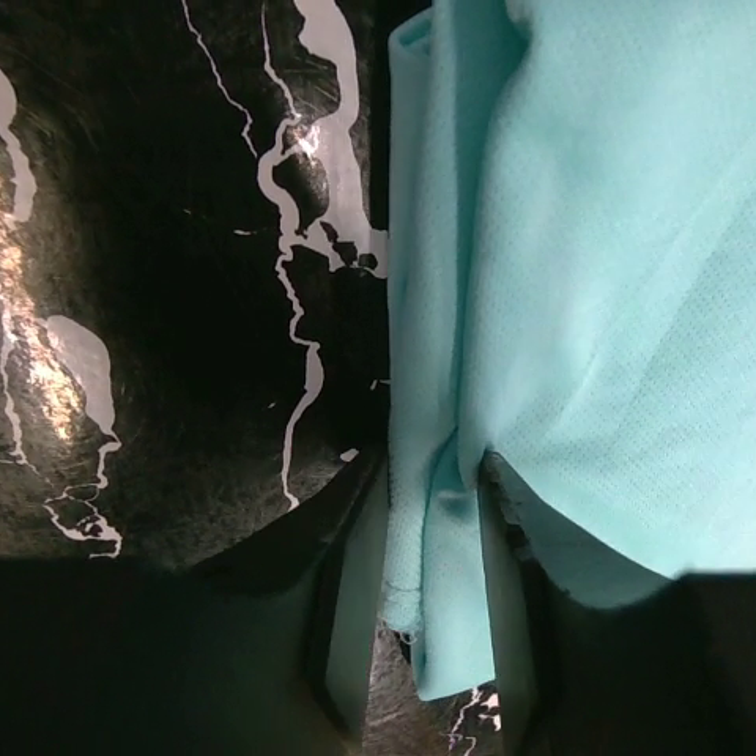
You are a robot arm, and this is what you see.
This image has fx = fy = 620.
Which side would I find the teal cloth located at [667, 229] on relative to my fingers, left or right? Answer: right
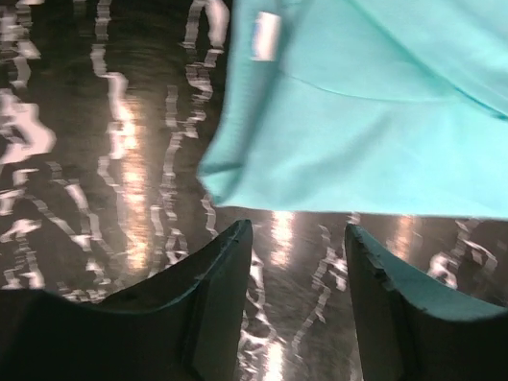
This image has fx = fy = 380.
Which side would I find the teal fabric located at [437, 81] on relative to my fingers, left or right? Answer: right
